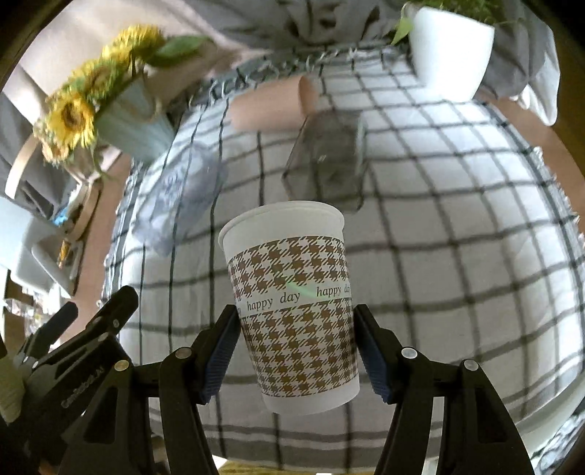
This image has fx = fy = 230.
(1) Which is farther out, the point at (405, 288) or the pink cup at (271, 106)?
Solution: the pink cup at (271, 106)
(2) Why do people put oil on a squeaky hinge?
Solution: Oil reduces the friction between the moving parts, so the hinge turns smoothly and quietly.
(3) Where along the depth axis is the point at (377, 211), counting from the camera? Round it.
Solution: 20 cm
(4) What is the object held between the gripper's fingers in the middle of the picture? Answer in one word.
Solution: Cup
(5) Work out how far the point at (214, 111) is from the pink cup at (271, 106). Round it.
Solution: 18 cm
(6) Please report the distance between the lens and the white paper cup at (293, 307). Round it.
Solution: 9 cm
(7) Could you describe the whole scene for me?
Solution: A black gripper is holding a cup over a round table covered with a checked cloth. A few other cups lie or stand farther back on the table, and there are sunflowers at the upper left and a plant in a white pot at the upper right.
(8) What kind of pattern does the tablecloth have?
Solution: Dark checks on white
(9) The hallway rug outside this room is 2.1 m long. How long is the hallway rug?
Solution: 2.1 m
